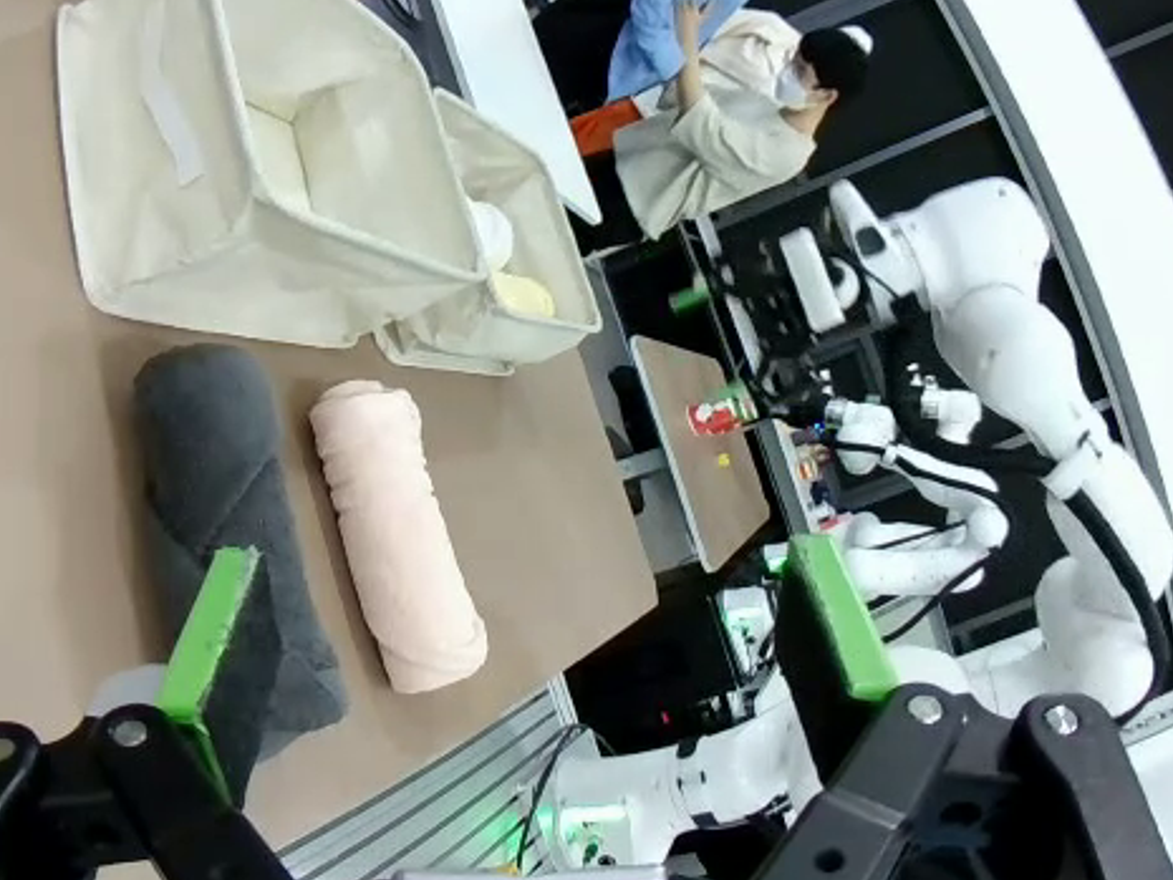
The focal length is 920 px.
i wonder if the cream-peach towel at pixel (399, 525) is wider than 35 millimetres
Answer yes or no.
yes
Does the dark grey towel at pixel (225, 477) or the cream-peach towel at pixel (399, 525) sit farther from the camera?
the cream-peach towel
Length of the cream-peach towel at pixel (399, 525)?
0.214 metres
